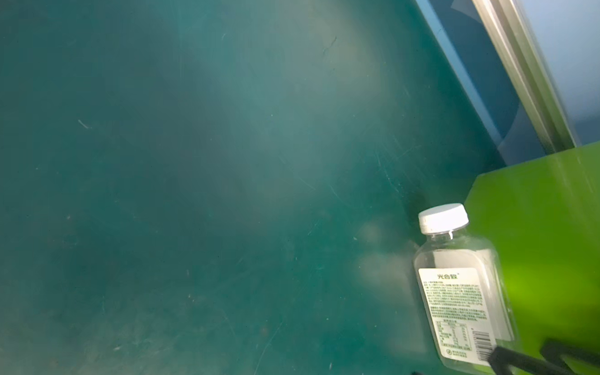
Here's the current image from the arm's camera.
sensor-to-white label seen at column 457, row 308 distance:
12 inches.
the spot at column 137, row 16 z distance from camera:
7 inches.
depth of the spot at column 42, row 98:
6 inches.
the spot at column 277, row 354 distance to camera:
8 inches.
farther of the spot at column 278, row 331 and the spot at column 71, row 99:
The spot at column 278, row 331.
